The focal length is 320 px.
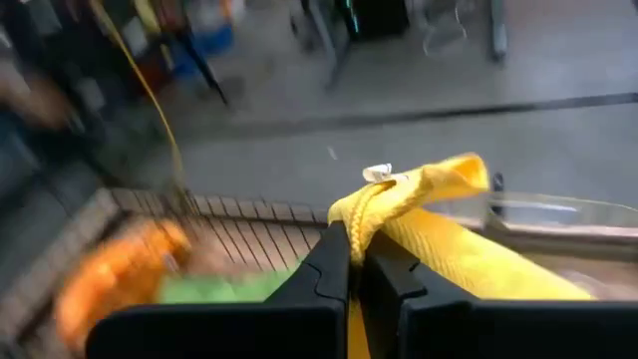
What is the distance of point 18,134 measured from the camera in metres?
2.081

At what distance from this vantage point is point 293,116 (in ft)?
8.056

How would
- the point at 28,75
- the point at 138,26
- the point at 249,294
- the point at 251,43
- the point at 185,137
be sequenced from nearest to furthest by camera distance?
the point at 249,294
the point at 28,75
the point at 138,26
the point at 185,137
the point at 251,43

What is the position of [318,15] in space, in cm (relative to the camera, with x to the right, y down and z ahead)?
(-3.7, -122.9, 239.6)

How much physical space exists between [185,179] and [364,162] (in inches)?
54.27

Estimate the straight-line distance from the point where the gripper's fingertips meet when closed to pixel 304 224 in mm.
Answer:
416

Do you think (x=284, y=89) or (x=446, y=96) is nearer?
(x=446, y=96)

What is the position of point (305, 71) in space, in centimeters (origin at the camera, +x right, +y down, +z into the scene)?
(-16.0, -97.8, 288.7)

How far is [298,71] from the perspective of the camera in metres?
2.935

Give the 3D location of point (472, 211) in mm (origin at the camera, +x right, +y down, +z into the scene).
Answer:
(188, 39, 409)

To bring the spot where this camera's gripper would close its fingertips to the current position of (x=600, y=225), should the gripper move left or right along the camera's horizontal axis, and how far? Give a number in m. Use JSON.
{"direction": "right", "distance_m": 0.283}

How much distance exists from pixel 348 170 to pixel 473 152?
65.4 cm

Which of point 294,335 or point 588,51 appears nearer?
point 294,335

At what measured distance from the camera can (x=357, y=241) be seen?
0.089 m

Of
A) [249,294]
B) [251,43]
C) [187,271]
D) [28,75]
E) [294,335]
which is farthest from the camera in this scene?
[251,43]

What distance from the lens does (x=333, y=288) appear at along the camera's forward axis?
64 millimetres

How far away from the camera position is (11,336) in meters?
0.573

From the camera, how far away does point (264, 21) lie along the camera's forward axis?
413.6cm

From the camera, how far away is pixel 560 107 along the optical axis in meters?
1.603

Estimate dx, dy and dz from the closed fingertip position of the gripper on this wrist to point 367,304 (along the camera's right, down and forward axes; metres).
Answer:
(0.001, 0.014, -0.023)

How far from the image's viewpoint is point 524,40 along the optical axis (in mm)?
2066

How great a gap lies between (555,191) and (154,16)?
2850 millimetres

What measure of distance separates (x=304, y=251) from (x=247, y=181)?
5.571ft

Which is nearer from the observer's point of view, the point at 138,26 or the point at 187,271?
the point at 187,271

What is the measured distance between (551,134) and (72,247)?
185.1 cm

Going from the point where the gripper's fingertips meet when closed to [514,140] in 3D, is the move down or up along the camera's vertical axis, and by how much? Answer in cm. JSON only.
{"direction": "up", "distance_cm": 21.8}

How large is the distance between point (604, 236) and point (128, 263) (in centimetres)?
63.5
